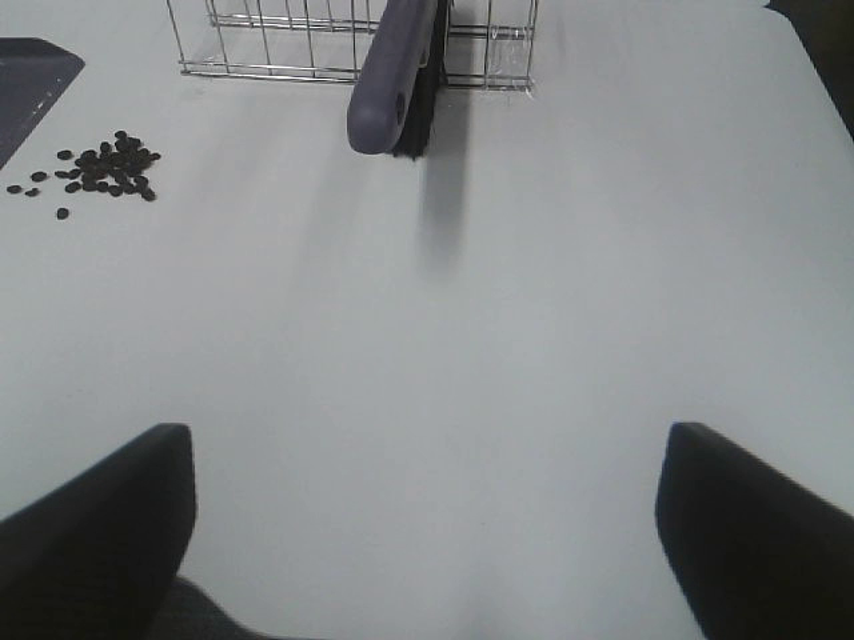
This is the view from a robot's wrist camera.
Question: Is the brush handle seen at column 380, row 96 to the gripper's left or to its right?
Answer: Left, I think.

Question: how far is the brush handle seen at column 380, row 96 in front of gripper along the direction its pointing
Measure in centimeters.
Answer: Roughly 25.4 cm ahead of the tips.

